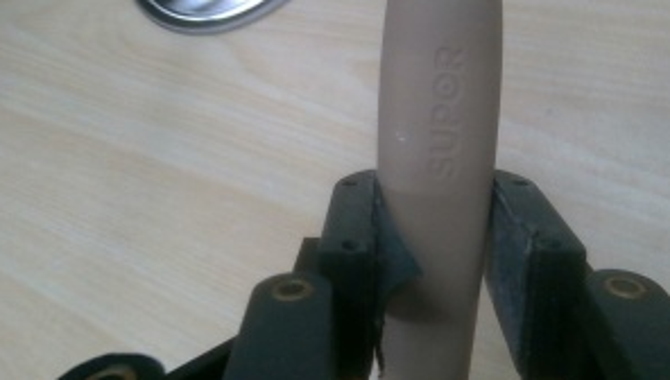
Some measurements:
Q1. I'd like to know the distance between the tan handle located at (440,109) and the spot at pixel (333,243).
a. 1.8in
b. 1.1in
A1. b

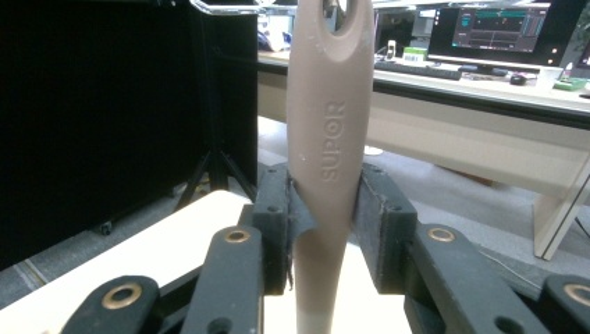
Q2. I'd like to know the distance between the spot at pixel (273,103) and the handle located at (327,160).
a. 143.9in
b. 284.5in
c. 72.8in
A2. c

